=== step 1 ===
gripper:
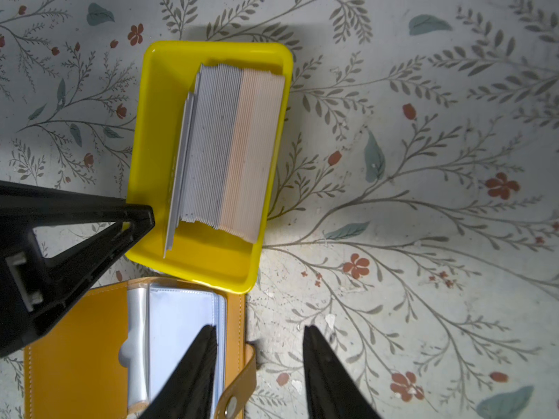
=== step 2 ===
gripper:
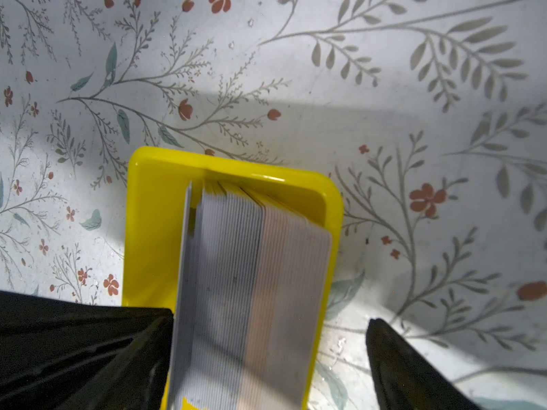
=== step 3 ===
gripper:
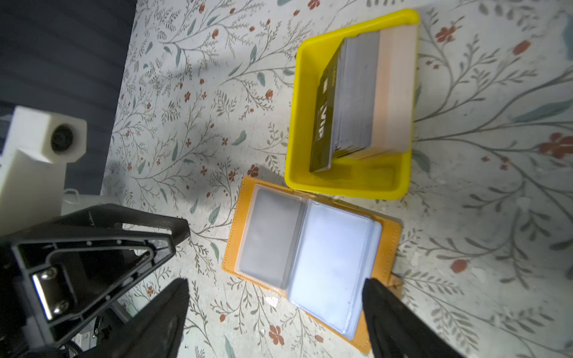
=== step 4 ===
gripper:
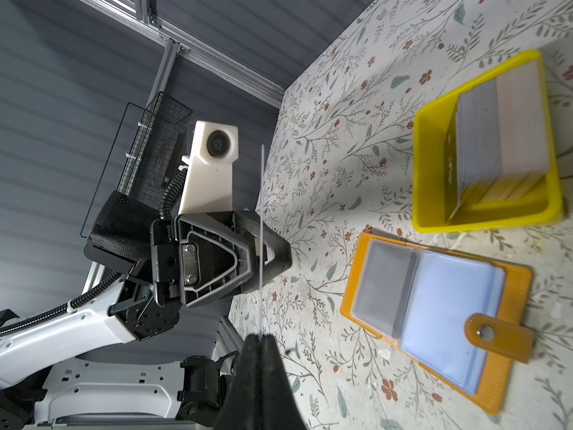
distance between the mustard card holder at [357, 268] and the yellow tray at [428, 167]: 5 inches.
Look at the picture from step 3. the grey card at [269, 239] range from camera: 9 inches.
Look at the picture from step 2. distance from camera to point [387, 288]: 4 inches.
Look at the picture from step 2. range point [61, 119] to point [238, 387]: 9 inches.
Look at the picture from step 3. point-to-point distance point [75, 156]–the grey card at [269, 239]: 7 inches.
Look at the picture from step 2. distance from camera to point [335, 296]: 5 inches.
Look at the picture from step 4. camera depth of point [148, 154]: 25 inches.
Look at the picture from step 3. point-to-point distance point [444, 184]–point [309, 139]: 5 inches.
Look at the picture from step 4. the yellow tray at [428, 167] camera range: 10 inches.
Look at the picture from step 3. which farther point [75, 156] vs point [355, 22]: Point [355, 22].
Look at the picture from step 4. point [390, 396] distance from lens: 10 inches.
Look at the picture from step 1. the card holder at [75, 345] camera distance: 6 inches.
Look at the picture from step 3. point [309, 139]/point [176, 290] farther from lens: Point [309, 139].
